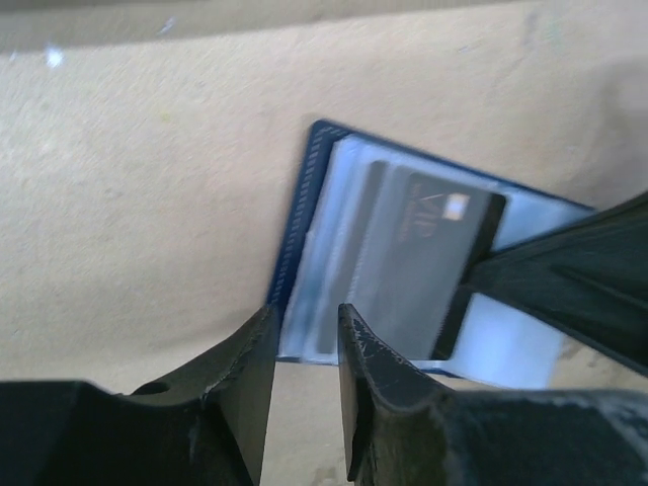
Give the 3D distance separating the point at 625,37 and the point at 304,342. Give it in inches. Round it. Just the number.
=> 8
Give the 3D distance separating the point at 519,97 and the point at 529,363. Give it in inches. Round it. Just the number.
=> 5
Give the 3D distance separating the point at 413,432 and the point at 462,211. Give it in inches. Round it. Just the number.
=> 6
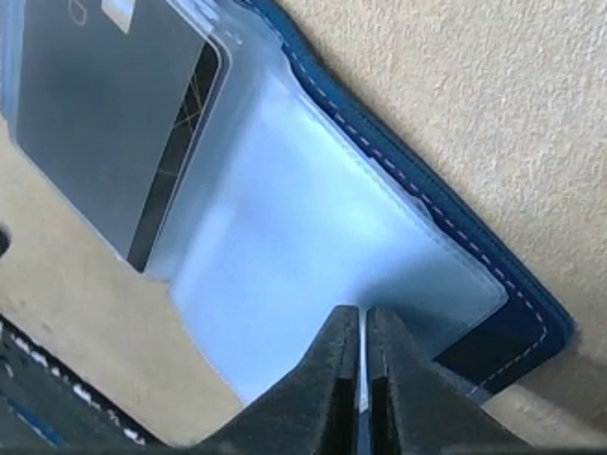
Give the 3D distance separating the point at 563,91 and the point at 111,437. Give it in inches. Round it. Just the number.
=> 11
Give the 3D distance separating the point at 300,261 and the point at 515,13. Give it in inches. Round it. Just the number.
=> 3
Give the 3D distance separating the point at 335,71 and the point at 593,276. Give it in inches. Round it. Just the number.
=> 2
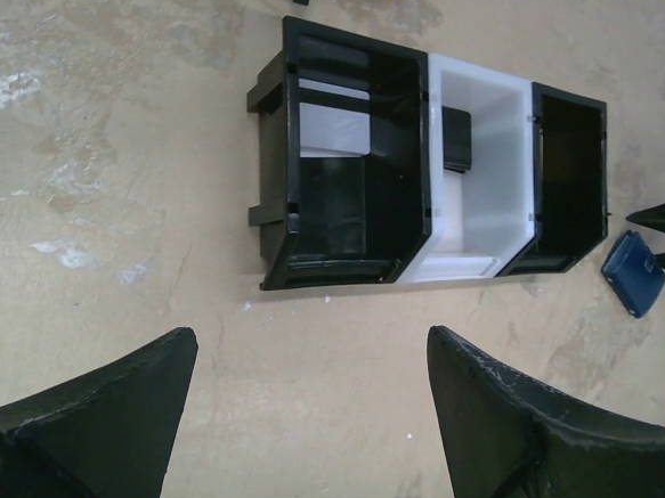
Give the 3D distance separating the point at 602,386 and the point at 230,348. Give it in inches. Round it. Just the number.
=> 20
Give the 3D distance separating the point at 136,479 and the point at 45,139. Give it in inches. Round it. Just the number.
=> 10
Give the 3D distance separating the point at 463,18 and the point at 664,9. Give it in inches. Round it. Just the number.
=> 17
